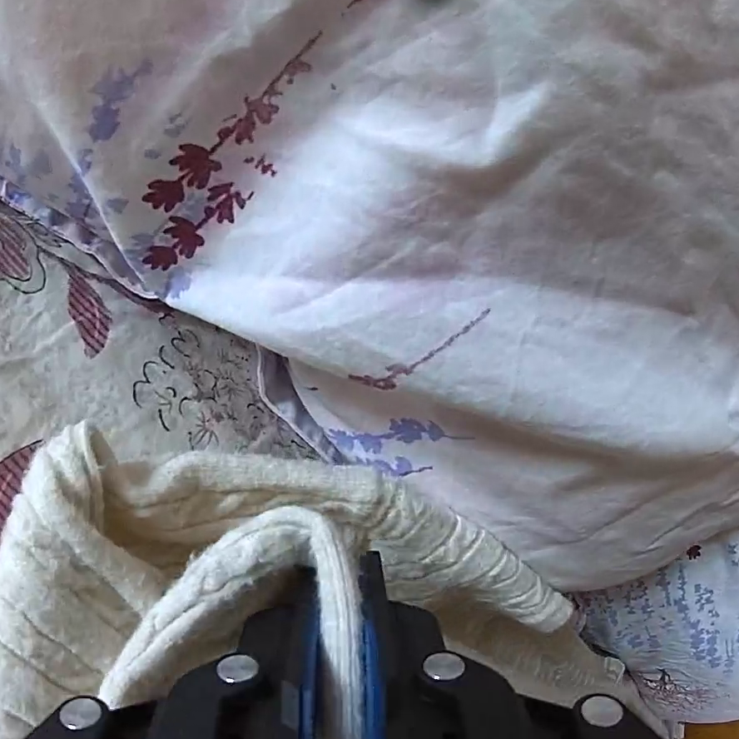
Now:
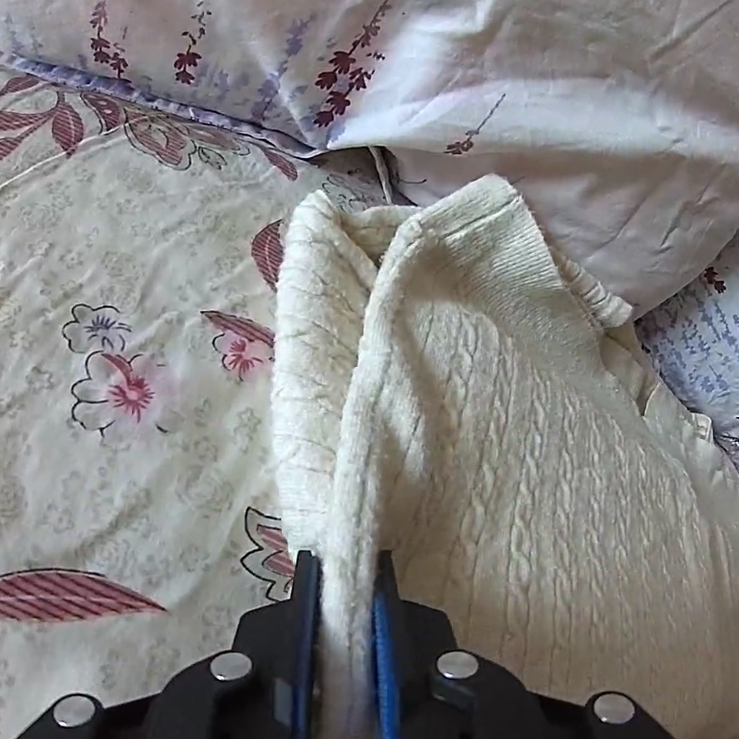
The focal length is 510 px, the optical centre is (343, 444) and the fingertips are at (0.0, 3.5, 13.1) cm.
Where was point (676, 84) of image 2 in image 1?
out of view
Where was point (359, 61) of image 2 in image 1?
[227, 170]
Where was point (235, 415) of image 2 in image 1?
out of view
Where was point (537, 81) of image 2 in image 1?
[563, 295]
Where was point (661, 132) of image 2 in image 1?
[728, 420]
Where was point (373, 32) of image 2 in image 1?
[263, 115]
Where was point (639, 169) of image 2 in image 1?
[670, 469]
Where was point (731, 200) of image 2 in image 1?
out of view
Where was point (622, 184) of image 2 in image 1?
[631, 480]
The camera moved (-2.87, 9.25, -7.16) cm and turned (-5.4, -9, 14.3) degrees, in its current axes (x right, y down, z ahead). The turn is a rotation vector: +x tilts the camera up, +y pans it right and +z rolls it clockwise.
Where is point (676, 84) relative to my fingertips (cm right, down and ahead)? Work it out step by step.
Match in image 1: out of view, so can't triangulate
Depth by eye ≈ 14.1 cm
Right of the camera ≈ 14.2 cm
Down from the camera ≈ -15.3 cm
From the fingertips = (right, down, depth) − fingertips = (14.2, -15.3, 14.1) − (0.0, 3.5, 13.1) = (14.2, -18.8, 1.0) cm
If I closed now, would that point be between the fingertips? no
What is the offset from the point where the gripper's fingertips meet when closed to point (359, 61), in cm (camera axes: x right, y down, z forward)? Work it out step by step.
Match in image 1: (227, 170)
Lens distortion: too large to triangulate
Depth by eye ≈ 15.7 cm
Right of the camera ≈ 0.6 cm
Down from the camera ≈ -14.8 cm
From the fingertips = (right, down, depth) − fingertips = (0.6, -14.8, 15.7) − (0.0, 3.5, 13.1) = (0.6, -18.3, 2.6) cm
If I closed now, would that point be between the fingertips? no
